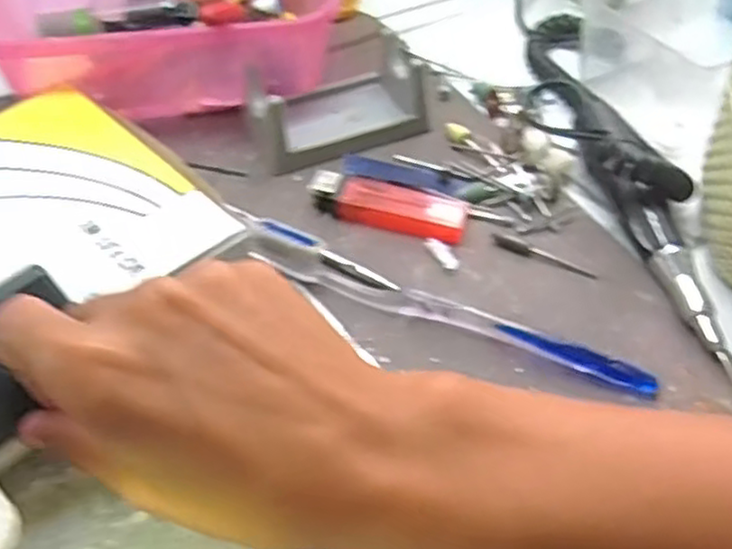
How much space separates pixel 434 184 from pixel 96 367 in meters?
0.23

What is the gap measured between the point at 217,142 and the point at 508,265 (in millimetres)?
179

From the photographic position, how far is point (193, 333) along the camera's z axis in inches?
7.99

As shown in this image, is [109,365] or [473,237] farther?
[473,237]

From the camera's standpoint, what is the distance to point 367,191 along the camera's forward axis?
0.37 meters

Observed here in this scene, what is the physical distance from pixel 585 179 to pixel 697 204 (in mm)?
58

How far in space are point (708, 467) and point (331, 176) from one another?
23.0 cm

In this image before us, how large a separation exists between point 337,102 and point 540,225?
145mm

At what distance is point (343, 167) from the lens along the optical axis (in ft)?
1.25

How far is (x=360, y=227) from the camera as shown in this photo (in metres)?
0.36

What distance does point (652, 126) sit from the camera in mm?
401

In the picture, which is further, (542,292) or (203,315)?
(542,292)

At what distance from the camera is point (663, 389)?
0.30 meters

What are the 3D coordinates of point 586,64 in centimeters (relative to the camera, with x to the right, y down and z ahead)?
(13.6, -12.9, 43.8)

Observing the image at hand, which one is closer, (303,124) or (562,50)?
(303,124)

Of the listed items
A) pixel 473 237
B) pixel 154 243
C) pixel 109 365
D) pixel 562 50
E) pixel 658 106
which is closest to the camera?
pixel 109 365

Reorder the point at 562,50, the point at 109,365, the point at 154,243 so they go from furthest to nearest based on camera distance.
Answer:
the point at 562,50 → the point at 154,243 → the point at 109,365

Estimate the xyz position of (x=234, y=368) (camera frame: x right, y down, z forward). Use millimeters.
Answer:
(-37, 27, 204)

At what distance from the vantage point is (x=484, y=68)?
48.3 centimetres

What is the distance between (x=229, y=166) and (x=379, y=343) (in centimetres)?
14.4

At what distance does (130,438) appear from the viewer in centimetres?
19.6

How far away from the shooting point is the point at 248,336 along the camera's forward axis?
0.21m

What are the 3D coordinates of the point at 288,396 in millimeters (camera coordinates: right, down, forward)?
(-22, 35, 206)
